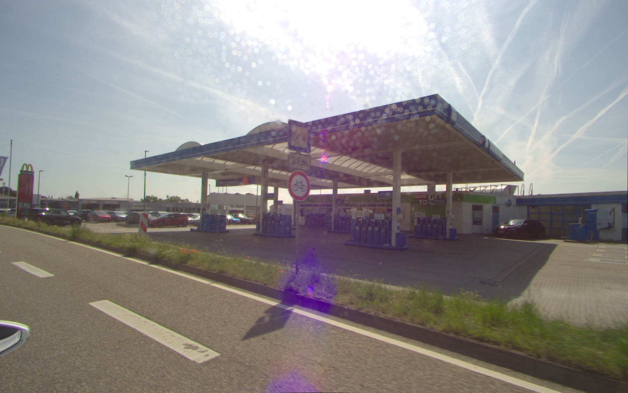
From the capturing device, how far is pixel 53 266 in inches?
317

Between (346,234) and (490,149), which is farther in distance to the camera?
(346,234)

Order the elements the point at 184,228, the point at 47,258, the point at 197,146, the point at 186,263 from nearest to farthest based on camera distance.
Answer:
the point at 186,263, the point at 47,258, the point at 197,146, the point at 184,228

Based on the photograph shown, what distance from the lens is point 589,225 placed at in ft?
82.3

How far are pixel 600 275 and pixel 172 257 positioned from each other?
13146 mm

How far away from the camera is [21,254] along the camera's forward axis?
984 centimetres

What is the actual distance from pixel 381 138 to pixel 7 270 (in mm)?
13290

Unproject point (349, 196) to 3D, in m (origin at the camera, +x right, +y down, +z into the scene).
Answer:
(4.03, -0.71, 37.27)

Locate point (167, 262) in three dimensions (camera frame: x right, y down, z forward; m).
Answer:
(-3.76, 1.47, 8.24)

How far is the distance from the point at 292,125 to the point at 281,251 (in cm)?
839

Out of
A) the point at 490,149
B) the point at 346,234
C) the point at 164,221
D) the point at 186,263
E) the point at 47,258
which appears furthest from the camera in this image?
the point at 164,221

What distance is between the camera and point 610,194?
25.8 metres

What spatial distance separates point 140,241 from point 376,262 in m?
8.20

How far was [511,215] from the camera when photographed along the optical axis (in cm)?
3198

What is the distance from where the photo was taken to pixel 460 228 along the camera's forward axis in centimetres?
2944

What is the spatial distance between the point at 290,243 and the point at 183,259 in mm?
10267

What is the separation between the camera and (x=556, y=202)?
2936cm

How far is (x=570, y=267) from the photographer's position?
1213cm

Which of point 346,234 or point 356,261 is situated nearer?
point 356,261

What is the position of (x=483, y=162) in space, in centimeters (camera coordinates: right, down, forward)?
(1044, -237, 1978)

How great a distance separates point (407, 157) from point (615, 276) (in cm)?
1085

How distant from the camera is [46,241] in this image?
13.6 m

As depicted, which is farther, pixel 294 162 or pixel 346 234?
pixel 346 234
